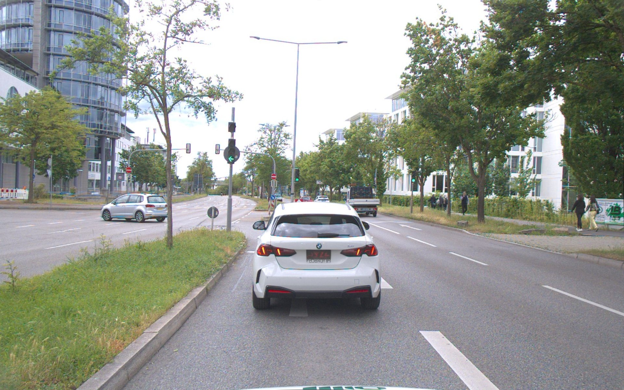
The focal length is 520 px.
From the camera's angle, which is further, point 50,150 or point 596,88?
point 50,150

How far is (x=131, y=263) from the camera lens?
32.6 ft

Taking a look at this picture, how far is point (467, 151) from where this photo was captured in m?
29.8

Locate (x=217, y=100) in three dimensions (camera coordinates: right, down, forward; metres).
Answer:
(-2.38, -2.08, 12.50)

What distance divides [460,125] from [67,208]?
113 feet

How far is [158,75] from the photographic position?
10739 millimetres

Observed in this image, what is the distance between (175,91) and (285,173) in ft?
168

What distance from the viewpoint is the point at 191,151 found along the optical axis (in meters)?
54.3

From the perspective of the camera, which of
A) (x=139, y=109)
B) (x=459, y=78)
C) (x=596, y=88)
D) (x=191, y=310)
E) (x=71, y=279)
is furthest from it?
(x=459, y=78)

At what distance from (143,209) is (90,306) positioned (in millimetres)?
23776

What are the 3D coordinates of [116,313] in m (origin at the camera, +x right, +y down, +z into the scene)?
(-2.24, 1.30, 5.88)

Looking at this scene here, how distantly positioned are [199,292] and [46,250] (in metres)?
9.12

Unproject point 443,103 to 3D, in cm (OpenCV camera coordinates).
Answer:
(725, -483, 3020)

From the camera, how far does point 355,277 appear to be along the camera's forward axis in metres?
6.56

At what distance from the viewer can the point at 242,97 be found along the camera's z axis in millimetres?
12591

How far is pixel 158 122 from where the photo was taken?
39.3 ft

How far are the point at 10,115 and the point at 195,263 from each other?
145ft

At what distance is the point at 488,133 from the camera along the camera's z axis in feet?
95.1

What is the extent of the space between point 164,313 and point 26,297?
1.95 metres

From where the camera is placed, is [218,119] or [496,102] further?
[496,102]

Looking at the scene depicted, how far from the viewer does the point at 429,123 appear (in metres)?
28.6

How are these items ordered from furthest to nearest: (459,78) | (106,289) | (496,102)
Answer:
(459,78)
(496,102)
(106,289)

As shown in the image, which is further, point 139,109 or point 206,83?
point 139,109
